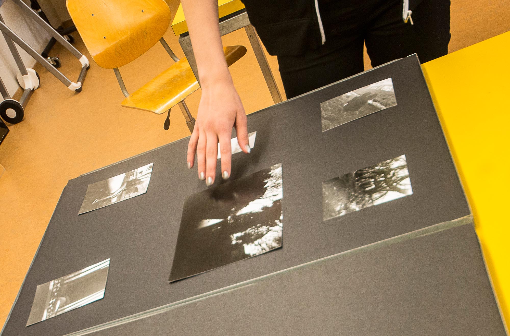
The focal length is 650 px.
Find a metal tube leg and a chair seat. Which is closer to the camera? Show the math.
Metal tube leg: pixel (263, 63), depth: about 187.1 cm
Chair seat: pixel (173, 85), depth: about 207.1 cm
Depths: 187.1 < 207.1
Closer: metal tube leg
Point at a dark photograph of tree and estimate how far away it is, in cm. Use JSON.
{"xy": [230, 223], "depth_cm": 96.1}
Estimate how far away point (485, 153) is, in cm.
89.2
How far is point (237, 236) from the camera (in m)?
0.938
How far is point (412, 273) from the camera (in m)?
0.790
